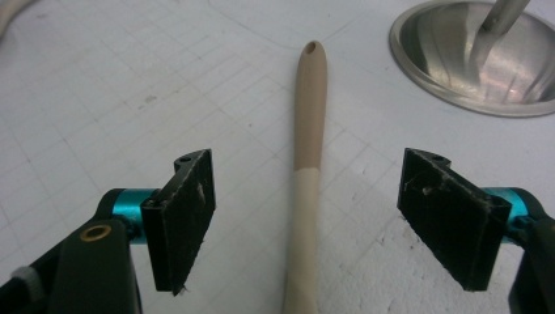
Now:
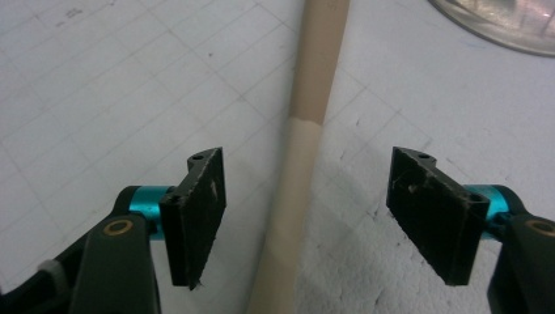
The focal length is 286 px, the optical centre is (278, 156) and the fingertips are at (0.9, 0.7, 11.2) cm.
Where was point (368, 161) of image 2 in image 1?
[374, 200]
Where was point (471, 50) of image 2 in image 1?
[447, 114]
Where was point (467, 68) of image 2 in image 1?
[447, 129]
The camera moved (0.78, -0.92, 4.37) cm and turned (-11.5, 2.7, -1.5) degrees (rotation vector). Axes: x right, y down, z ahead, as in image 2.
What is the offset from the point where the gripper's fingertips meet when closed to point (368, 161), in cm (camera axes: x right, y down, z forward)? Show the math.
In image 1: (374, 200)
Lens distortion: small
Without the rotation = (374, 200) rotated by (11.5, -2.7, 1.5) degrees = (358, 144)
Parallax in y = 144 - 161 = -17 px
Pixels from centre = 144 - 156 = -12 px
Depth = (focal length · move down - pixels from centre · move ahead) / parallax = (286 · (-0.92) - (-12) · 4.37) / (-17) = (-263.12 - (-52.44)) / (-17) = -210.68 / (-17) = 12.4 cm
Right of the camera = (x - centre x) · depth / focal length = (368 - 278) · 12.4 / 286 = 3.9 cm
Down from the camera = (y - centre y) · depth / focal length = (161 - 156) · 12.4 / 286 = 0.2 cm
From the fingertips = (right, down, depth) - fingertips = (3.9, 0.2, 12.4) - (0.9, 0.7, 11.2) = (3.0, -0.5, 1.2) cm
Between the fingers? maybe
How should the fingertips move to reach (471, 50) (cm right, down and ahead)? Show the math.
In image 1: (447, 114)
Lens distortion: small
Without the rotation = (447, 114) rotated by (11.5, -2.7, 1.5) degrees = (439, 59)
Parallax in x = 439 - 471 = -32 px
Pixels from centre = 439 - 278 = 161 px
Depth = (focal length · move right - pixels from centre · move ahead) / parallax = (286 · 0.78 - 161 · 4.37) / (-32) = (223.08 - 703.57) / (-32) = -480.49 / (-32) = 15.0 cm
Right of the camera ≈ 10.3 cm
Down from the camera ≈ -5.6 cm
From the fingertips = (right, down, depth) - fingertips = (10.3, -5.6, 15.0) - (0.9, 0.7, 11.2) = (9.4, -6.3, 3.8) cm
Between the fingers? no
